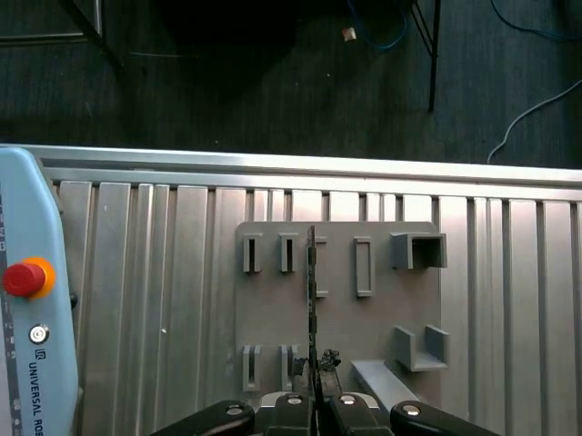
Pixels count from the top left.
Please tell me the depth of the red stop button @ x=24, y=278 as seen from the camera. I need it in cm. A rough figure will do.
30 cm or so.
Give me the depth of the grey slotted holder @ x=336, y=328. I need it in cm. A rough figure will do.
Depth: 36 cm.
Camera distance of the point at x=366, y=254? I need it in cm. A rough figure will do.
36 cm.
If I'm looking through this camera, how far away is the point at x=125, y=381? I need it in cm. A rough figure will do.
Roughly 35 cm.
